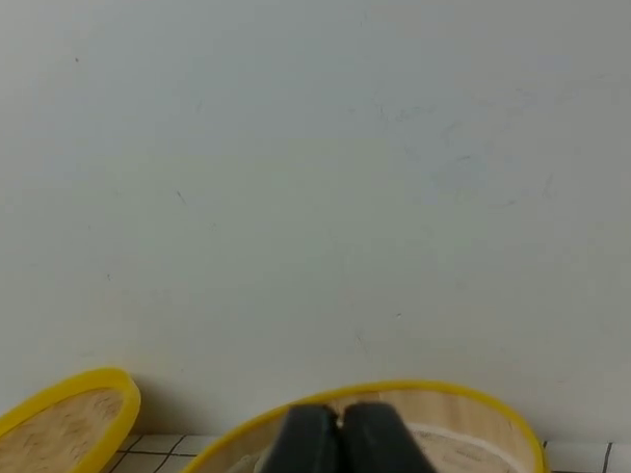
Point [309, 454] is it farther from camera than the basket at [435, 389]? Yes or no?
no
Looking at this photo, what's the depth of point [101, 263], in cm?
That's 84.0 cm.
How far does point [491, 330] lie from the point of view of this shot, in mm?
717 mm, roughly.
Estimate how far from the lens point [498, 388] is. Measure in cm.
73.7 cm or so.
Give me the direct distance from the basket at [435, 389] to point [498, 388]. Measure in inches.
My estimate is 2.1 in.
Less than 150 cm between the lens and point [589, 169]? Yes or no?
yes
